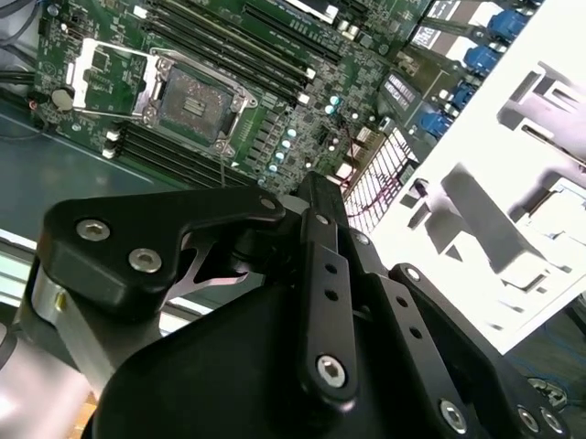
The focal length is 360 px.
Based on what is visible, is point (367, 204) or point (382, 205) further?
point (367, 204)

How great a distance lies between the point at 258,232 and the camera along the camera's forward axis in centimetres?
10.9

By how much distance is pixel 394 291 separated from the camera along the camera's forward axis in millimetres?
100

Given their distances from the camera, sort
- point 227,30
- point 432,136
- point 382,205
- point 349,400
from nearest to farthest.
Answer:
point 349,400 → point 432,136 → point 382,205 → point 227,30

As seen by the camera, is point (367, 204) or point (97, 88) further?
point (97, 88)

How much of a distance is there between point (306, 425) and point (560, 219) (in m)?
0.433

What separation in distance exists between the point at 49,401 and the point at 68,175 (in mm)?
253

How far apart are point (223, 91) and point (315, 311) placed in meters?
0.294

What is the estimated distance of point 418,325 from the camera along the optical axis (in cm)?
9.0

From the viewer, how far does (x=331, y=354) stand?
0.068 meters

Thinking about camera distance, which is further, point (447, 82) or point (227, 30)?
point (227, 30)

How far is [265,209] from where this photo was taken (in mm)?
112

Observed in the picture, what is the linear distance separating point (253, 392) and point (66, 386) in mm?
446

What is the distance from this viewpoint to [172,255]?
79mm

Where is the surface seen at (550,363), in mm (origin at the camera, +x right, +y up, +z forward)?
(1287, -731, 1782)

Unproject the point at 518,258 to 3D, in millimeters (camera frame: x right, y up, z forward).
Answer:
(166, -30, 262)

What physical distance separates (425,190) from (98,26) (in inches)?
11.89

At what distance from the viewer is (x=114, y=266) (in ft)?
0.231

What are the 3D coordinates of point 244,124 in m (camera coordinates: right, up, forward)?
(-0.046, 0.088, 0.347)

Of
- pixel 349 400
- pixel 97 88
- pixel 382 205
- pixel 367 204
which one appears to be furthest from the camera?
pixel 97 88

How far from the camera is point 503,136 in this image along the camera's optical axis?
0.356m

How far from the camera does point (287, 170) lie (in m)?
0.371

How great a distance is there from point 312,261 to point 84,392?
1.450 feet
